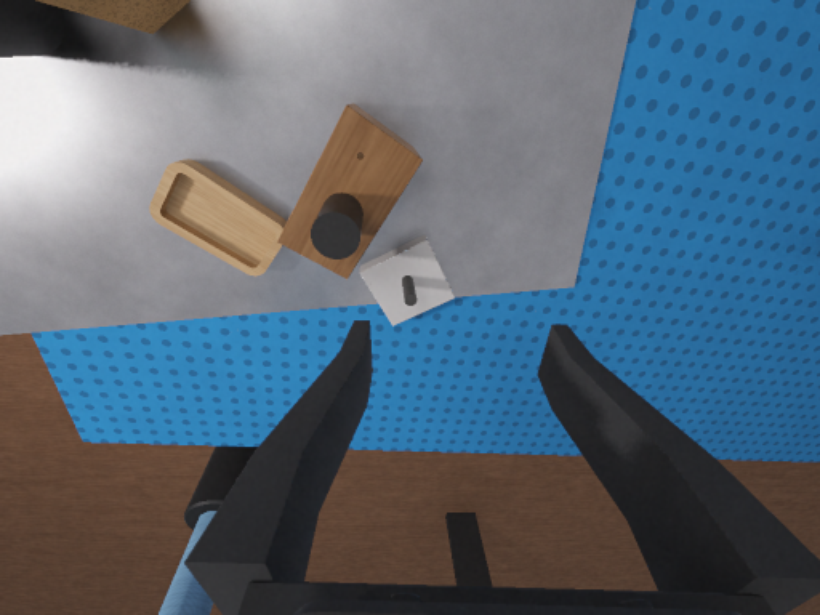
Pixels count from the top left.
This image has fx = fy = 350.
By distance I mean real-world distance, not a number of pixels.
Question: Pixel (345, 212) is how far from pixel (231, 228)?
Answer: ~15.3 centimetres.

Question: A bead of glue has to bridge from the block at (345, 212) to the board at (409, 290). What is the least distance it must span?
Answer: ~2.1 centimetres.

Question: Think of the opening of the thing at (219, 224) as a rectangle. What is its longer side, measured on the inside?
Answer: ~8.0 centimetres.

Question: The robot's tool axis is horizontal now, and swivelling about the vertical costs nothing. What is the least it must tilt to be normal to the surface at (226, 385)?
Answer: ~90 degrees.

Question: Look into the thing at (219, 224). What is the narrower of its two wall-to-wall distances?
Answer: ~4.1 centimetres.

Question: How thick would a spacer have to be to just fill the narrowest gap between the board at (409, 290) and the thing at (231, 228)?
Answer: ~6.7 centimetres.

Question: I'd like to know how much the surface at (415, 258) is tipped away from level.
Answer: ~0 degrees.

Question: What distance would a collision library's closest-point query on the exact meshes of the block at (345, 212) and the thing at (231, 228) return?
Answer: ~1.2 centimetres.

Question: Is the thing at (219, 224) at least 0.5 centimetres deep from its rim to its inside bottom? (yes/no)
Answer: Yes.

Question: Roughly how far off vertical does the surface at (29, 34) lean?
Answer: ~7 degrees.

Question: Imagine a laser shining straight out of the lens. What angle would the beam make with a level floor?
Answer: ~59 degrees.

